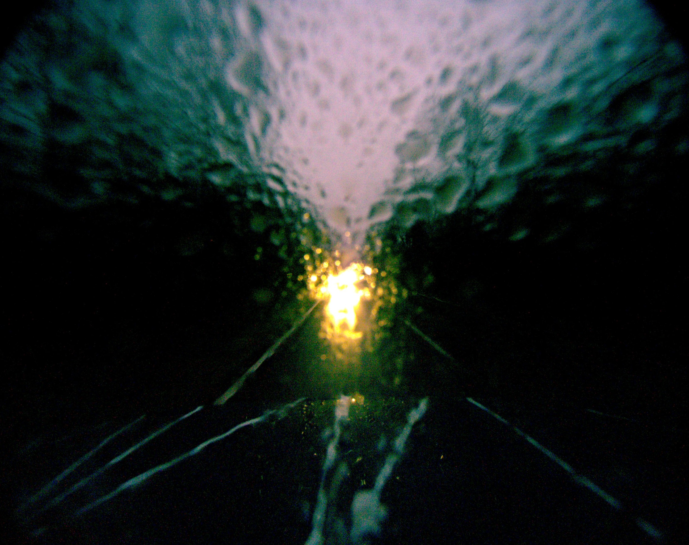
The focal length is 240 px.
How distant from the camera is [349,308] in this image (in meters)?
11.0

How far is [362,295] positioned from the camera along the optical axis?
16826mm

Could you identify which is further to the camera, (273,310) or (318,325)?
(273,310)

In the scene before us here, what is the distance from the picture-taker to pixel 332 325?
24.9ft

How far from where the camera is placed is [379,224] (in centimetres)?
7142

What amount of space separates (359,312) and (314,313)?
184 cm

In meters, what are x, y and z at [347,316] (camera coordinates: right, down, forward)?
(0.07, 1.58, 9.32)

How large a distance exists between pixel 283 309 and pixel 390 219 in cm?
5583

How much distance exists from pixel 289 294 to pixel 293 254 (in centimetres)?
2552

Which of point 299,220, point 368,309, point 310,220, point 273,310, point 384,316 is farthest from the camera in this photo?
point 310,220

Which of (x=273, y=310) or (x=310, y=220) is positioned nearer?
(x=273, y=310)

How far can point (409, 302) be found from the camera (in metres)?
13.1

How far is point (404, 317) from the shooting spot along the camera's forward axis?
8725mm

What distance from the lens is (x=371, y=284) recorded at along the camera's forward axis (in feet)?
103

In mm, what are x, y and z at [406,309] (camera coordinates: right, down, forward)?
(2695, 1500, 10679)

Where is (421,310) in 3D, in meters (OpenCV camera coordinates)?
(3.24, 1.50, 10.36)

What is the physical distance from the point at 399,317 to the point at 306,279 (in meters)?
42.7

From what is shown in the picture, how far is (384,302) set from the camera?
12.7m

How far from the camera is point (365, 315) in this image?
30.1ft

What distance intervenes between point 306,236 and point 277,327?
53.8 metres

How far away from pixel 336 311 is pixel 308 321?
7.01 feet

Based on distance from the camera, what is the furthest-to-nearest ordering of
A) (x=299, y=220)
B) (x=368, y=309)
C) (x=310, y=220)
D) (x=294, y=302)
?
1. (x=310, y=220)
2. (x=299, y=220)
3. (x=294, y=302)
4. (x=368, y=309)

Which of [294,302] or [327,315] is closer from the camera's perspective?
[327,315]
